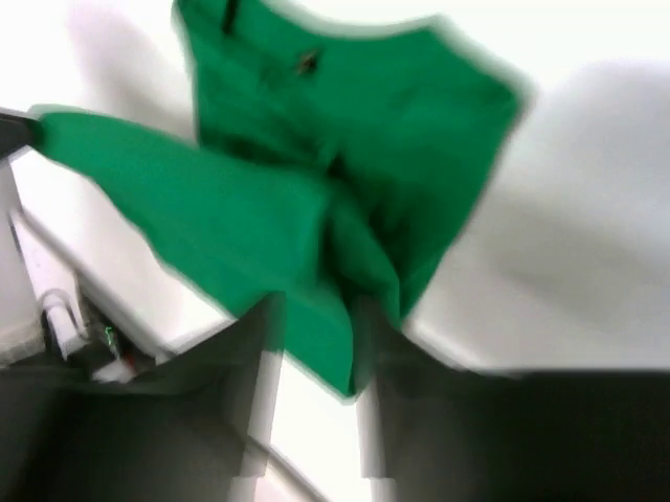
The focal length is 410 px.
Robot, how far forward along the gripper's pointing direction is the green cloth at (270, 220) from your fingertips?
1. 2.0 centimeters
2. 3.8 centimeters
3. 7.1 centimeters
3.
Looking at the gripper, is the green cloth off to its left or its right?
1. left
2. right
1.
